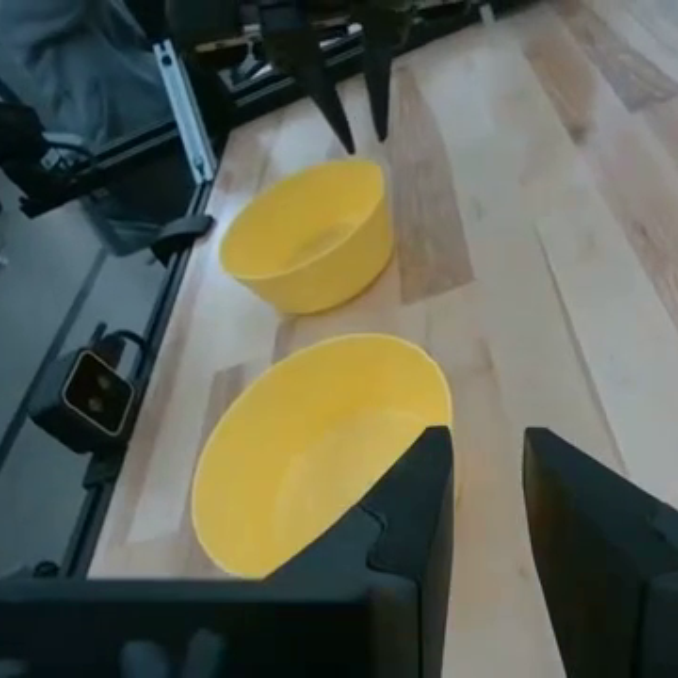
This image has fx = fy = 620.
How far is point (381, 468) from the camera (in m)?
0.289
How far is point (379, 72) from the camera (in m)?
0.371
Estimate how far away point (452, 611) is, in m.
0.235
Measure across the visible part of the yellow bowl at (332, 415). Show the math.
Physical span ~ 11.9 cm
Edges: (196, 535), (417, 347)
Span in the image = sqrt((417 - 196)**2 + (535 - 347)**2) = 290 px
